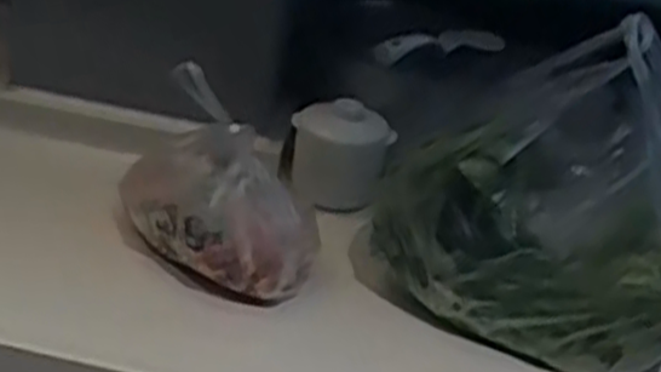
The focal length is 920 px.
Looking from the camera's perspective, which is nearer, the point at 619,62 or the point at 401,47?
the point at 619,62

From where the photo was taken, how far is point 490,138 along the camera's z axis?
856mm

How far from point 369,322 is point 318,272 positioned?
7.7 cm

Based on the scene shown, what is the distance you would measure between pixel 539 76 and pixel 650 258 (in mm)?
200

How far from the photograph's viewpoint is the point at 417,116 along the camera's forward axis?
1.19 m

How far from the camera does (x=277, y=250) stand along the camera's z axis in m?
0.86

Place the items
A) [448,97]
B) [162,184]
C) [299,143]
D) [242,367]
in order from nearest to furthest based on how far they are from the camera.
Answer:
[242,367] < [162,184] < [299,143] < [448,97]

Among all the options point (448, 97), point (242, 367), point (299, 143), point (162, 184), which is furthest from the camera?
point (448, 97)

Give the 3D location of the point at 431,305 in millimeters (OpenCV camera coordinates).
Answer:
(96, 114, 885)

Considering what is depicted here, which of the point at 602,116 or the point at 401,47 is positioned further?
the point at 401,47

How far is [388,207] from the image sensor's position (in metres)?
0.91

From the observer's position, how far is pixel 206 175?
0.94 meters

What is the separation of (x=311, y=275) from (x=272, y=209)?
2.98 inches

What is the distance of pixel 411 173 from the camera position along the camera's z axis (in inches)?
34.87

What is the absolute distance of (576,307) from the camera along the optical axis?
83.9 centimetres

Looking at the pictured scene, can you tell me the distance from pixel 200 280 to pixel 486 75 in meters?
0.51

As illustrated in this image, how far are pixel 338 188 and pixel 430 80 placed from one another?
0.20 m

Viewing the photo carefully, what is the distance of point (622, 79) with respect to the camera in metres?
0.82

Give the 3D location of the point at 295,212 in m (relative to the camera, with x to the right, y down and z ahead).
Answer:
(-0.034, 0.026, 0.909)

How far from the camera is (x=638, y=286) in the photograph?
0.80 m

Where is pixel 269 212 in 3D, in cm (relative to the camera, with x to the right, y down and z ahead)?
(-6.0, 2.6, 90.2)

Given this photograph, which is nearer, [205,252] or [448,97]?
[205,252]

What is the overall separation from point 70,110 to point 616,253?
647 millimetres
